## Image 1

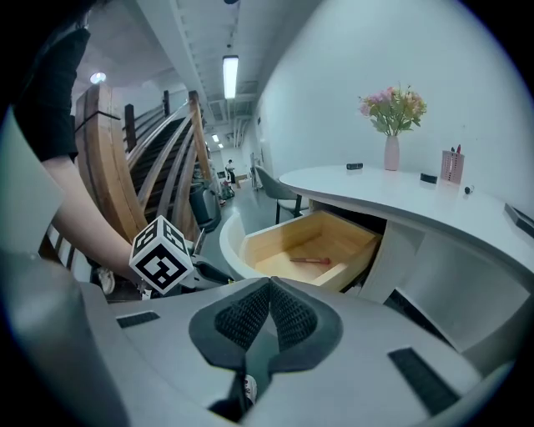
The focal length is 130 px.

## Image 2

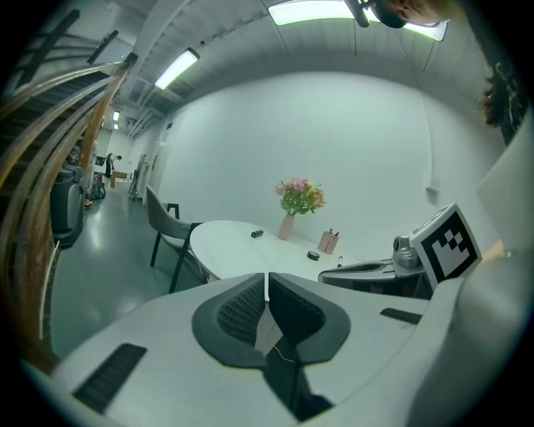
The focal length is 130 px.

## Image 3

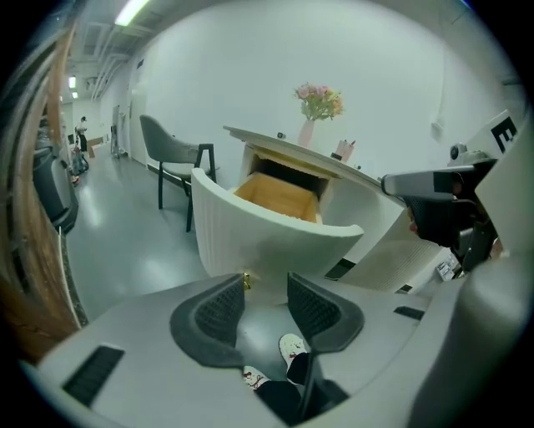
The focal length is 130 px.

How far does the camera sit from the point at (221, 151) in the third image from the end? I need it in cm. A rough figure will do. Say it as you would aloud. three hundred ninety-five centimetres
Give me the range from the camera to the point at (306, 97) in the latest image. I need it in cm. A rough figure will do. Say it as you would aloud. forty-two centimetres
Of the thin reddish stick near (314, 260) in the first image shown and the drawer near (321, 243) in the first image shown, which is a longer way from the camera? the drawer
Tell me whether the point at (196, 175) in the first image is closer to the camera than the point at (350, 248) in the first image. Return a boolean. false
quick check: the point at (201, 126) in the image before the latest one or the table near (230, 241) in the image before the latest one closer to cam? the table near (230, 241) in the image before the latest one
